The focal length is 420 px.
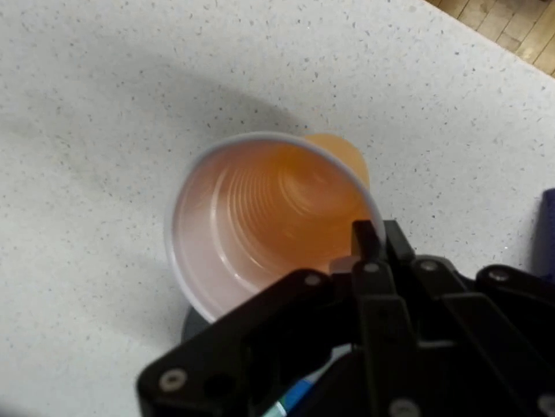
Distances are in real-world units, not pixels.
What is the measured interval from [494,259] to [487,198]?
57 mm

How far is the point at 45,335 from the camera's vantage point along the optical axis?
0.436 meters

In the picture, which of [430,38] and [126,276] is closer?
[430,38]

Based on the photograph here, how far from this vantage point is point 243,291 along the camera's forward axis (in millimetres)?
207

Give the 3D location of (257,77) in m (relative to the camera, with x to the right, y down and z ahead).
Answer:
(-0.014, -0.094, 0.302)

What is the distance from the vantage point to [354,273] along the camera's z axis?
0.120 m

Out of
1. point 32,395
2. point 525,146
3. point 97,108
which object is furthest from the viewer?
point 32,395

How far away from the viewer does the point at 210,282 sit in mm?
198

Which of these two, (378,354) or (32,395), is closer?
(378,354)

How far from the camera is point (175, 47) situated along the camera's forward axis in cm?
30.0

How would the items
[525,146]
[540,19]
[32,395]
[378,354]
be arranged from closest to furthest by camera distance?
[378,354] → [525,146] → [32,395] → [540,19]

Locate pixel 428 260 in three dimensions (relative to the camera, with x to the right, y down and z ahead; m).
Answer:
(0.047, 0.016, 0.128)

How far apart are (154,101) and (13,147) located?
12.6cm

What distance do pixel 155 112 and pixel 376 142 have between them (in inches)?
6.60

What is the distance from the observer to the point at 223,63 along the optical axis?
301 millimetres

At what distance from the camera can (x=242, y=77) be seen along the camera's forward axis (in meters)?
0.304

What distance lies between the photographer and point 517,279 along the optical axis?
115 millimetres

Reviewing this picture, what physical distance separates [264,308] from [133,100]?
0.851 feet

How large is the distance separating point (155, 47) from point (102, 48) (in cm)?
3.9

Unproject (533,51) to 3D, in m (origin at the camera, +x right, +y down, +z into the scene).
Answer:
(0.672, -0.413, 1.070)

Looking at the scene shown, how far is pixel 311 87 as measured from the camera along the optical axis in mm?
301

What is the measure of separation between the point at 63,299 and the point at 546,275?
43.5 cm
